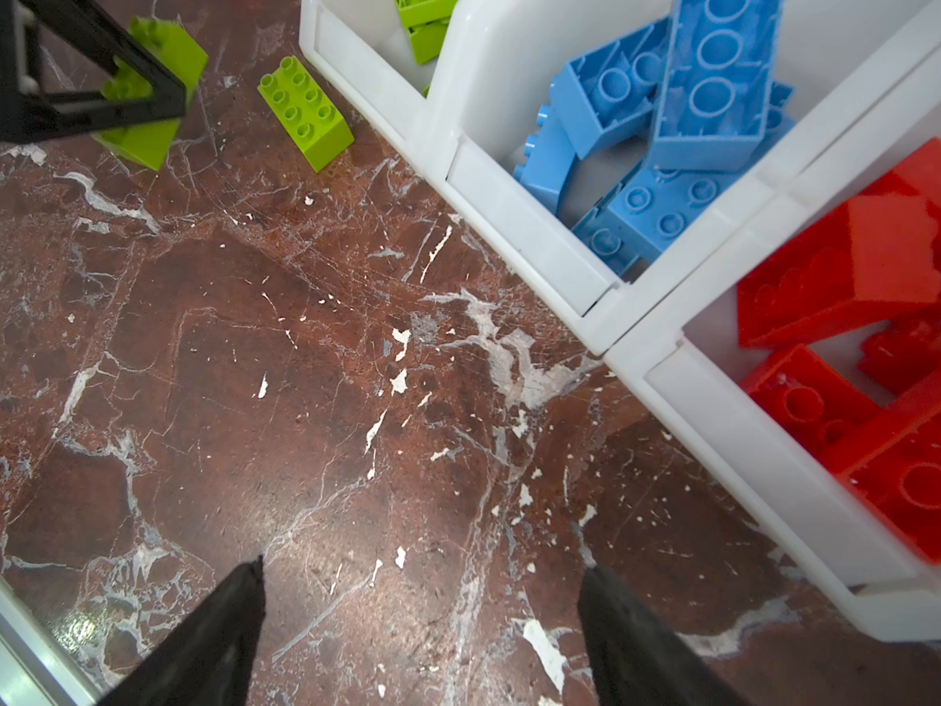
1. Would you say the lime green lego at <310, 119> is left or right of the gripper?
left
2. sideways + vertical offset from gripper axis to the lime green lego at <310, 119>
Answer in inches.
left 2.4 in, up 3.9 in
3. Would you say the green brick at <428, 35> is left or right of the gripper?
right
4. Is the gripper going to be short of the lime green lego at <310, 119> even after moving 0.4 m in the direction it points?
nope
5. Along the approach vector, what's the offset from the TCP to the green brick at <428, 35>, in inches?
8.8 in
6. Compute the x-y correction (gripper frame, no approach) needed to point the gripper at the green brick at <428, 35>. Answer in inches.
right 0.4 in, up 5.5 in
